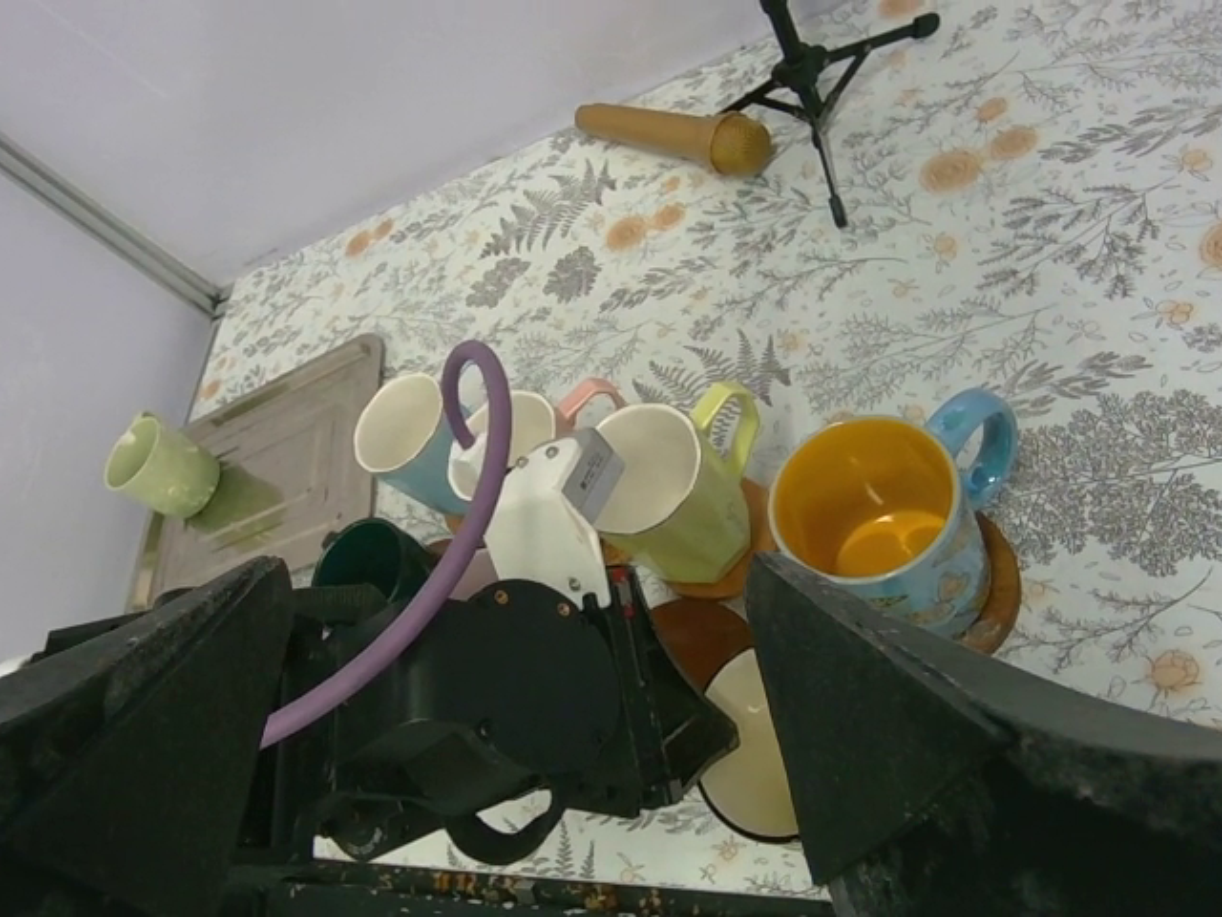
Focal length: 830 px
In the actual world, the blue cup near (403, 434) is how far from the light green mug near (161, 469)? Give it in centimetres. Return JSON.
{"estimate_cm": 38.1}
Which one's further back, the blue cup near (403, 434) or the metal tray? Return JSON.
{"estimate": "metal tray"}
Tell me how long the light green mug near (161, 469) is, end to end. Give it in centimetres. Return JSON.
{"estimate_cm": 11.9}
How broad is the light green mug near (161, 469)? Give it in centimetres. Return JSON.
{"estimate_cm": 8.4}
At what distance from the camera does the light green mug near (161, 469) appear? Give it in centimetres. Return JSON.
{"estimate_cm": 85.6}
